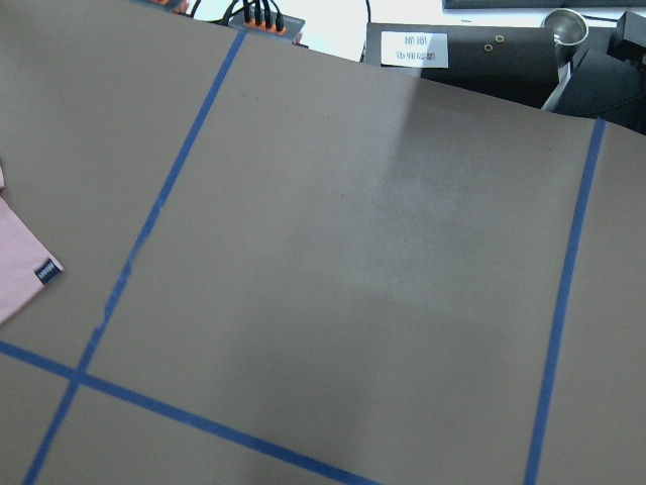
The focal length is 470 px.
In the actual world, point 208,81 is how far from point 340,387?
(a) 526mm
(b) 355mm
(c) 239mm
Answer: b
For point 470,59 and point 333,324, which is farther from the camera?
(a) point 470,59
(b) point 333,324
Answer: a
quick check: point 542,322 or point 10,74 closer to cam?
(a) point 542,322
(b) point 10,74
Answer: a
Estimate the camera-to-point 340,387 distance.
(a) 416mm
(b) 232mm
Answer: a
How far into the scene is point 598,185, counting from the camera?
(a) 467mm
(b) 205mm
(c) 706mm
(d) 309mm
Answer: a
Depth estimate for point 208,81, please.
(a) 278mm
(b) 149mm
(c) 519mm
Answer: c
